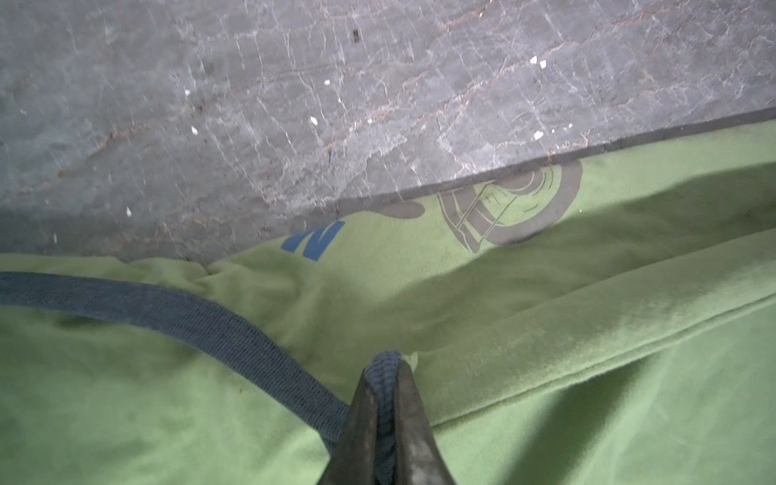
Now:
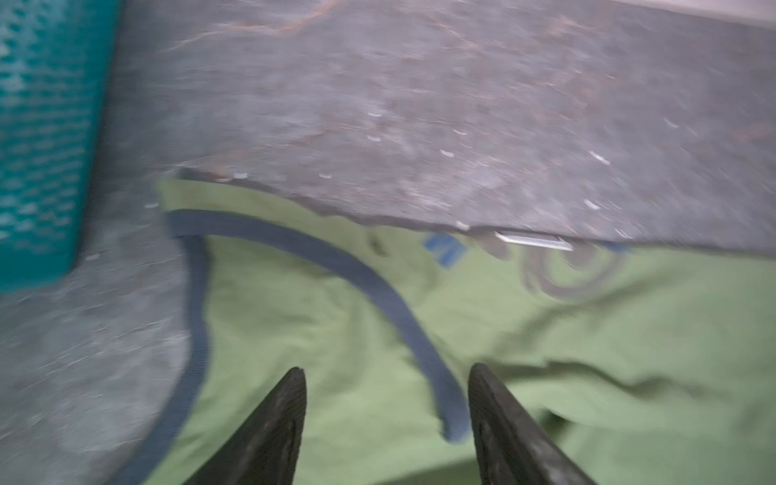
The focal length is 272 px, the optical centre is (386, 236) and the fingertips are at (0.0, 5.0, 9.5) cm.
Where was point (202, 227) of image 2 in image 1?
out of view
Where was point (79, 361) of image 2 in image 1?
out of view
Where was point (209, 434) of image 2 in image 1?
out of view
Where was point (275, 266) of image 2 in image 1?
[75, 376]
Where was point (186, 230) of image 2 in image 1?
out of view
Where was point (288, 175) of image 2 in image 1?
[68, 228]
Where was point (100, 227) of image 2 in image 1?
out of view
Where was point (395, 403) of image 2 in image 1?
out of view
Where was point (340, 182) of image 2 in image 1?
[154, 214]
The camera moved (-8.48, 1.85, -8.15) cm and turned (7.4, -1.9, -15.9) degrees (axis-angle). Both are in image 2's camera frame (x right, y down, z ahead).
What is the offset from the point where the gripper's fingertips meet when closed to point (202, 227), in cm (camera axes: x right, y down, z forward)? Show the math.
Same point in image 1: out of view, so can't triangulate
Depth by eye ≈ 22.6 cm
Right of the camera = (x - centre x) * depth / focal length = (202 - 386) * 22.6 / 272 = -15.3 cm
Down from the camera = (y - centre y) * depth / focal length = (227 - 236) * 22.6 / 272 = -0.7 cm
From the fingertips = (right, down, depth) - fingertips = (-15.3, -0.7, 22.6) - (0.0, 5.0, 9.5) = (-15.3, -5.7, 13.1) cm
Between the fingers? no
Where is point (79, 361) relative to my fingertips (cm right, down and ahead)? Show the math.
Same point in image 1: out of view, so can't triangulate
Depth by eye ≈ 19.6 cm
Right of the camera ≈ -22.3 cm
Down from the camera ≈ 8.5 cm
From the fingertips = (right, down, depth) - fingertips = (-22.3, 8.5, 19.6) - (0.0, 5.0, 9.5) = (-22.3, 3.5, 10.1) cm
Between the fingers? no
